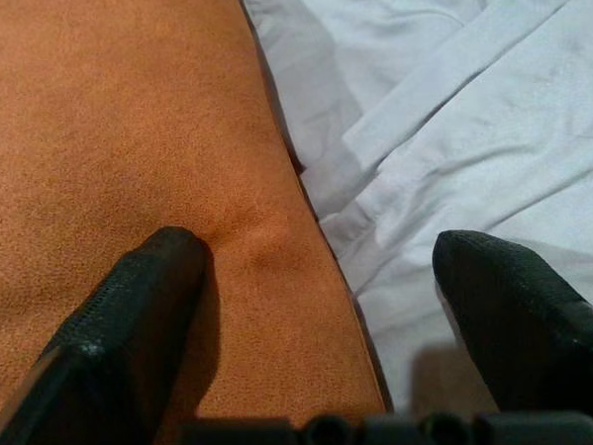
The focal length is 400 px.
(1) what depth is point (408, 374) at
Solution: about 12.4 cm
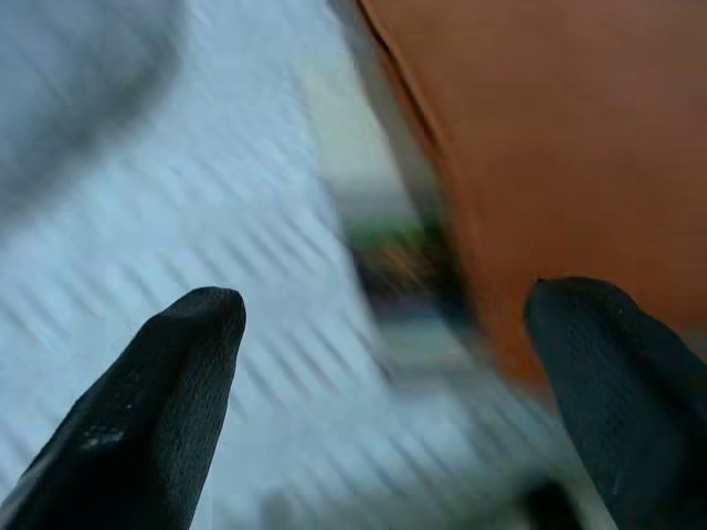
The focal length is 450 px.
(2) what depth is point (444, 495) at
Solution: about 21.9 cm
